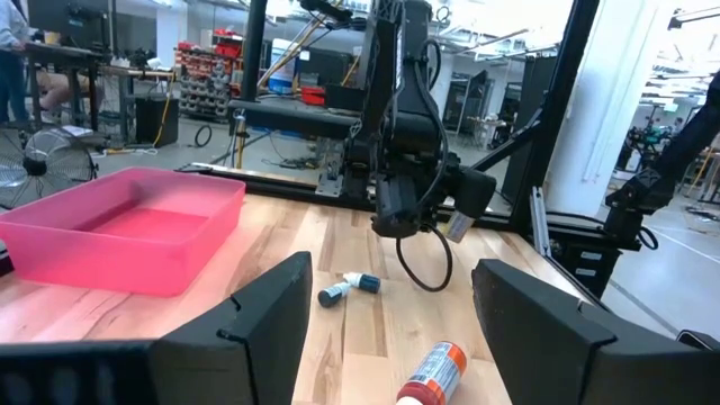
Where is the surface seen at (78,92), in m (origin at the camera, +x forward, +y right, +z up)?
(3.309, -2.617, 1.039)

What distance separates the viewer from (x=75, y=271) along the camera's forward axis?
369 millimetres

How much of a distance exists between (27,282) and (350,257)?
366 mm

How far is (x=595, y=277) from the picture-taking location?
2.654ft

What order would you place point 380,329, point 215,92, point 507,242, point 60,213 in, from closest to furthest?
point 380,329
point 60,213
point 507,242
point 215,92

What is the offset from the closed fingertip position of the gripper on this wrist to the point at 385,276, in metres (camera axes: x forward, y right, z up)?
(0.394, 0.020, -0.078)

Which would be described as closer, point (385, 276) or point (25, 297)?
point (25, 297)

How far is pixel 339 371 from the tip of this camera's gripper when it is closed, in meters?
0.258

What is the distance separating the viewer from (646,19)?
9.993 ft

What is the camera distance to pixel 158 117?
3485mm

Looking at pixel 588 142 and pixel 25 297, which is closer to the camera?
pixel 25 297

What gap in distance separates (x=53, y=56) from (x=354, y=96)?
321.3 centimetres

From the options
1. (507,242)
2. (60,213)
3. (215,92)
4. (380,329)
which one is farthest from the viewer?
(215,92)

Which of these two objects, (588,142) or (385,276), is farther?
(588,142)

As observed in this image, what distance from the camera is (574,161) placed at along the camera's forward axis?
11.628 ft

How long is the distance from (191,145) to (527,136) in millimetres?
3652

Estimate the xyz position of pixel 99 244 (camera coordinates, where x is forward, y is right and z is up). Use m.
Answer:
(0.361, -0.264, -0.039)

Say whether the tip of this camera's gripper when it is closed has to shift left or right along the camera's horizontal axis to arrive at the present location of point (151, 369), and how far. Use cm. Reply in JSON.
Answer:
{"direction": "left", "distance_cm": 3.1}

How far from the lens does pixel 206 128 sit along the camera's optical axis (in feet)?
13.957

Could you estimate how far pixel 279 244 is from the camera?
543mm

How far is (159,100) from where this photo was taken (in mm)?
3449

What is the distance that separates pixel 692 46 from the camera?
11.650ft

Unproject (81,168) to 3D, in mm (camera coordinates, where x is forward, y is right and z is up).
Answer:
(2214, -1730, 232)

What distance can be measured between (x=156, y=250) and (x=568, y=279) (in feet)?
1.890

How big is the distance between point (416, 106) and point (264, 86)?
3.051 feet

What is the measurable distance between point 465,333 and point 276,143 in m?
3.467

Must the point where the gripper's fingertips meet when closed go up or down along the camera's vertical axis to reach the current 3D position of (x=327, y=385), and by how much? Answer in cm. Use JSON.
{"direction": "down", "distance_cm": 13.6}
